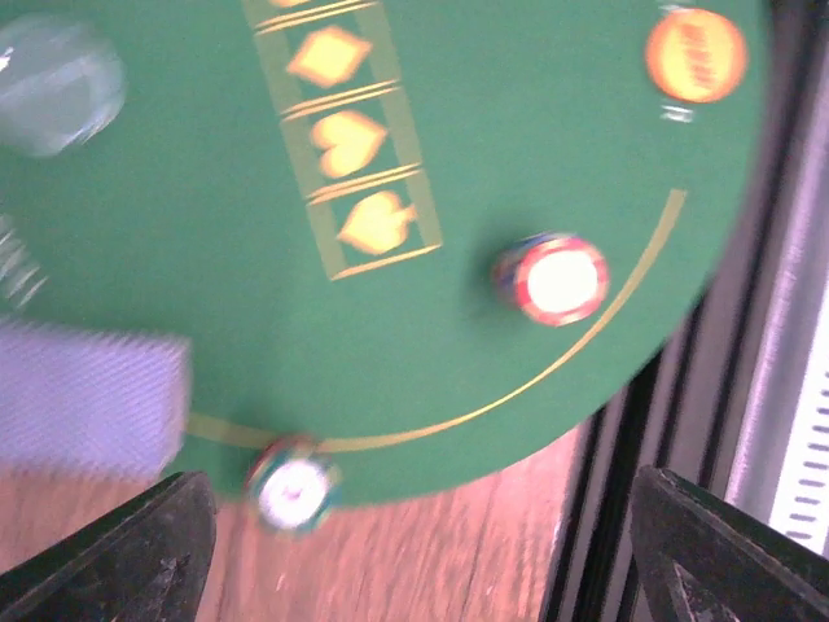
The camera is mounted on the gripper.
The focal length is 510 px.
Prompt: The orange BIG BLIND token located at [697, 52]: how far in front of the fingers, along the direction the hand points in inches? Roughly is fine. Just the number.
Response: 9

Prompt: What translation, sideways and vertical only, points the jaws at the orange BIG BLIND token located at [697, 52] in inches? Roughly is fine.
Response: right by 6 / up by 3

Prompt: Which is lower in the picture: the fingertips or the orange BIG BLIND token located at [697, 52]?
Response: the fingertips

